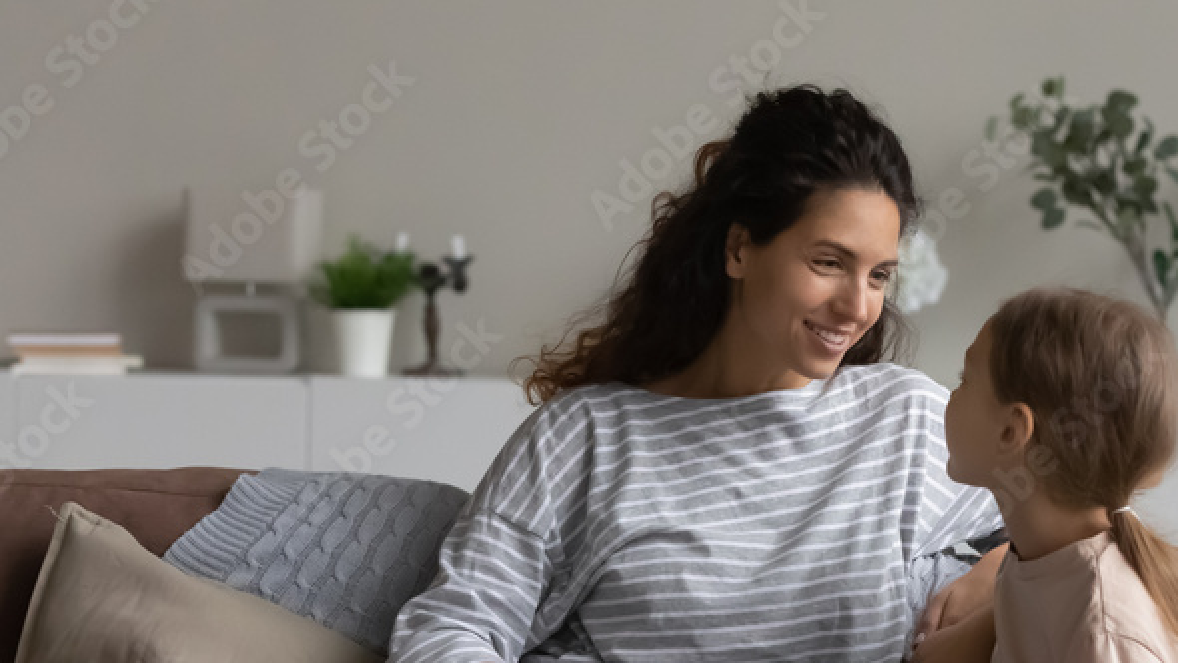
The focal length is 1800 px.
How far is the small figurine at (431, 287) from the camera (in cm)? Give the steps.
Opposite edges: (452, 236), (439, 378)
Actual size ≈ 31.8 cm
Apparent size = √((452 − 439)² + (378 − 236)²) = 143 px
Depth = focal length × actual size / apparent size = 1800 × 31.8 / 143 = 400.3 cm
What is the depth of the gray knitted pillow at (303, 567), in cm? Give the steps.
Opposite edges: (226, 494), (430, 580)
Actual size ≈ 24.6 cm
Apparent size = √((430 − 226)² + (580 − 494)²) = 221 px
Depth = focal length × actual size / apparent size = 1800 × 24.6 / 221 = 200.4 cm
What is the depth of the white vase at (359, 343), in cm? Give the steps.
Opposite edges: (364, 307), (364, 379)
Actual size ≈ 15.7 cm
Apparent size = 379 − 307 = 72 px
Depth = focal length × actual size / apparent size = 1800 × 15.7 / 72 = 392.5 cm
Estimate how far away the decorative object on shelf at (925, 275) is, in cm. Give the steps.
Opposite edges: (920, 227), (917, 311)
Actual size ≈ 17.6 cm
Apparent size = √((920 − 917)² + (311 − 227)²) = 84 px
Depth = focal length × actual size / apparent size = 1800 × 17.6 / 84 = 377.1 cm
